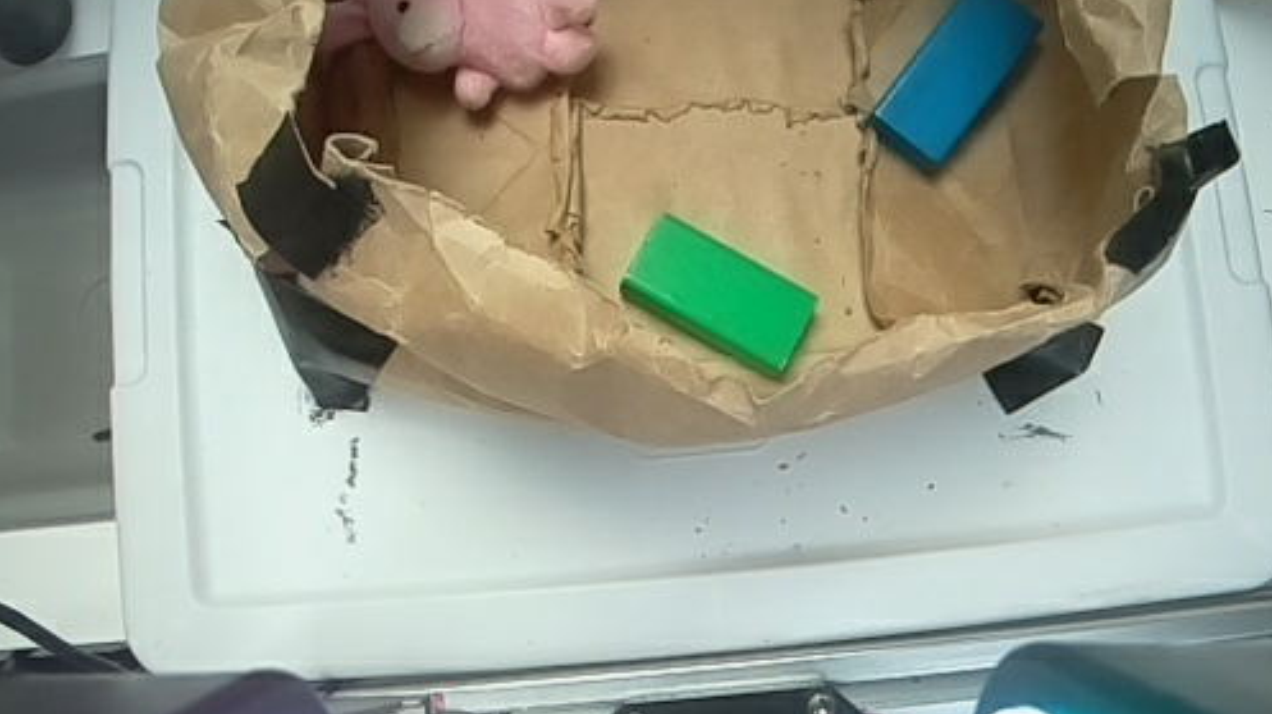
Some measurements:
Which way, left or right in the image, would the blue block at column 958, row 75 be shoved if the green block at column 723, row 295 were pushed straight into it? right
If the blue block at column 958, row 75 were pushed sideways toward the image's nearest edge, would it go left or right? right
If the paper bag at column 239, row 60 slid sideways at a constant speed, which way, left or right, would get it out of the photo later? right
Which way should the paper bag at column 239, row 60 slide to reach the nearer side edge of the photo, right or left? left
